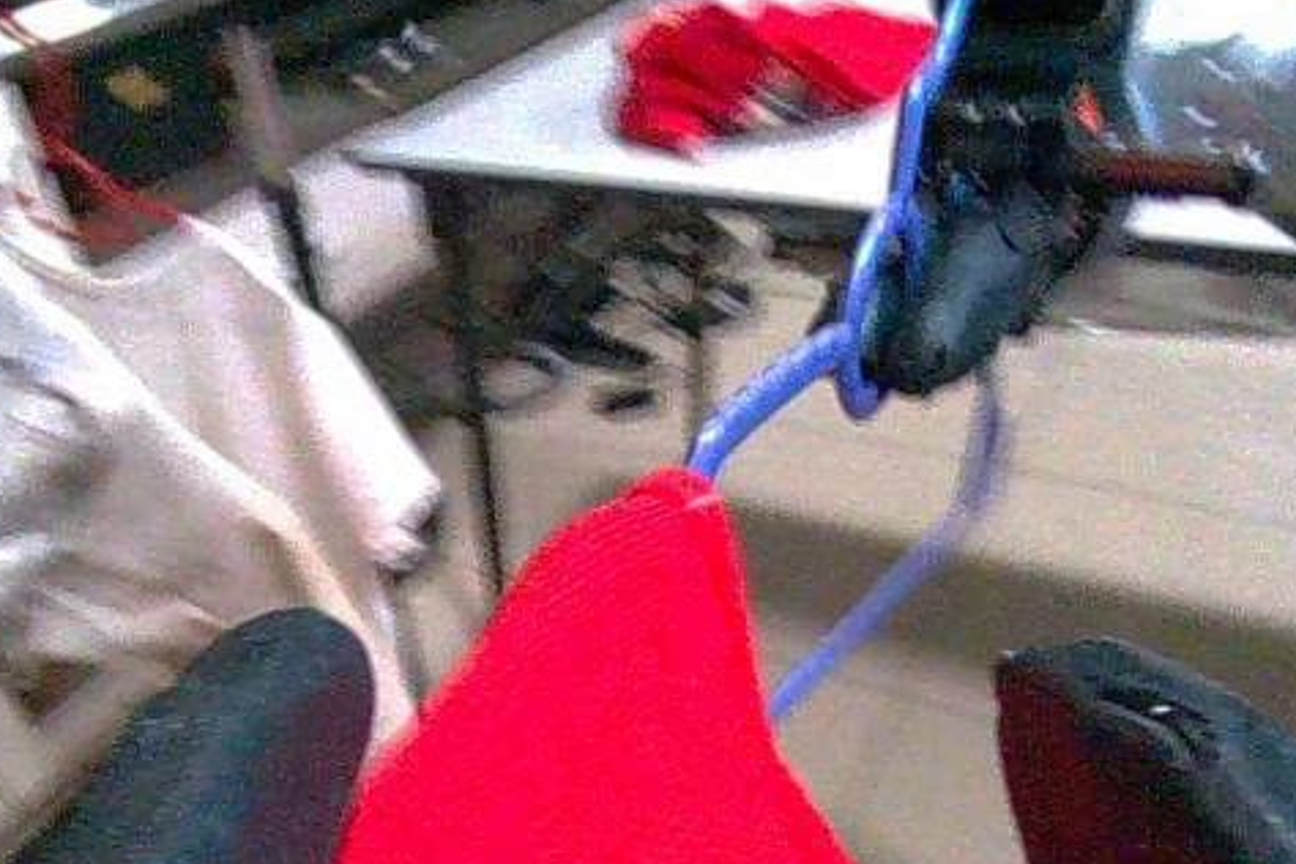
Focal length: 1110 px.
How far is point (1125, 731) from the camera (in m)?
0.079
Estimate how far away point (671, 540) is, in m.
0.127
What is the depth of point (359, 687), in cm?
9.6
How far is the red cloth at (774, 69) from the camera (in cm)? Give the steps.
Physical size ~ 10.4 cm
Edges: (774, 123), (776, 3)
Apparent size = sqrt((776 - 774)**2 + (123 - 3)**2) = 120 px
Distance from the camera = focal length * physical size / apparent size = 1110 * 10.4 / 120 = 96.2 cm
